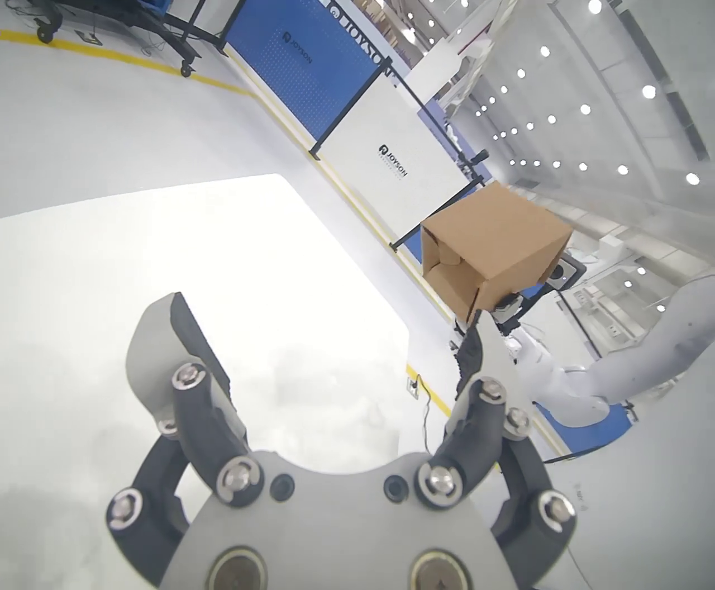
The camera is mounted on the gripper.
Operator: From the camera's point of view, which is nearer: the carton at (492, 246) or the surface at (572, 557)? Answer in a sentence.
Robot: Depth-wise, of the carton at (492, 246) and the surface at (572, 557), the nearer is the carton at (492, 246).
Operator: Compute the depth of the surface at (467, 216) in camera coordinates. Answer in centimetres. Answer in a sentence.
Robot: The camera sees the surface at (467, 216) at a depth of 22.3cm.
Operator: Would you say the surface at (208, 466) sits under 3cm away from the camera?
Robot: no
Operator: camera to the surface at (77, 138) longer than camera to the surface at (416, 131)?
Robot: no
